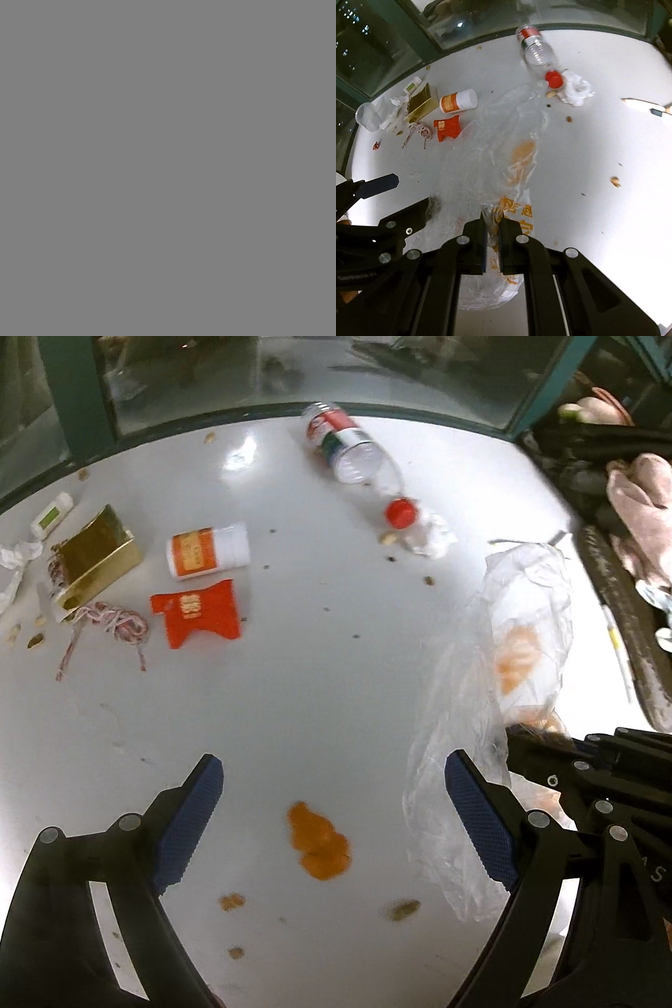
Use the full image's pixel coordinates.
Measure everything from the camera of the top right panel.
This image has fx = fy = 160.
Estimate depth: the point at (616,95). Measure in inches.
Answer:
about 8.9 inches
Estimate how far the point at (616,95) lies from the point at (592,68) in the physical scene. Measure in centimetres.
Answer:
about 8.7 centimetres
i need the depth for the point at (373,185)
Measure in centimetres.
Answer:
about 13.3 centimetres
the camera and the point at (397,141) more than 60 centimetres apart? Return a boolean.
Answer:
false
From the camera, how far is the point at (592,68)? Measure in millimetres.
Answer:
about 256 millimetres
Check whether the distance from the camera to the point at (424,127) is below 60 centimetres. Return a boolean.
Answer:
true
